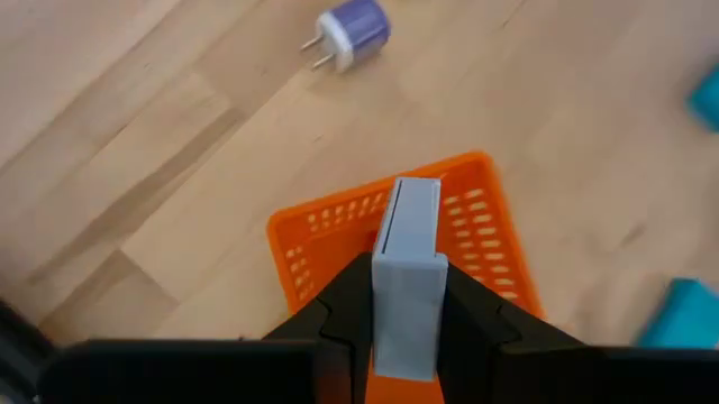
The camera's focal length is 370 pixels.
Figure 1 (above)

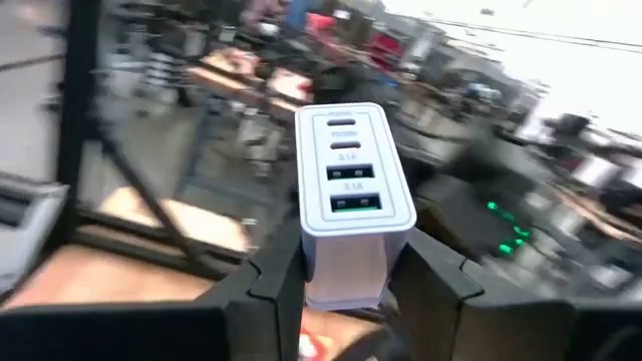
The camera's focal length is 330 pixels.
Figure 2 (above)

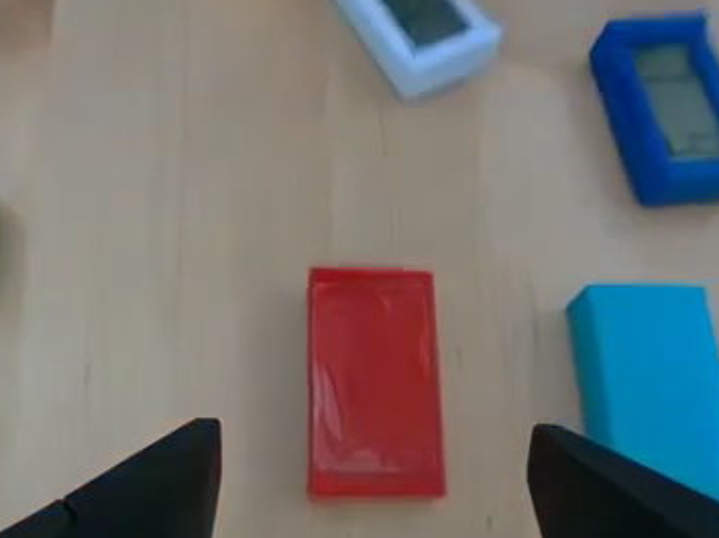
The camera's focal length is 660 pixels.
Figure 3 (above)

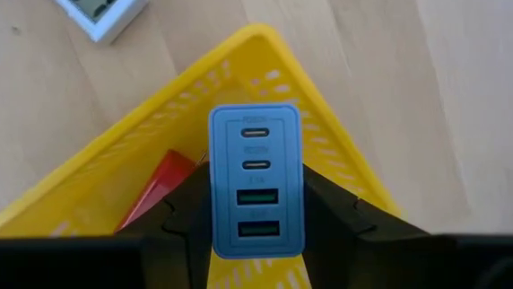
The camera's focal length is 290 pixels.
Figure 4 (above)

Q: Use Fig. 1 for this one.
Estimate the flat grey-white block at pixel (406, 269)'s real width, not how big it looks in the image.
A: 1.6 cm
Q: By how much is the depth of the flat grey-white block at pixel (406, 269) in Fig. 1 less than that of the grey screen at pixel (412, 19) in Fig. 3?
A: 13.7 cm
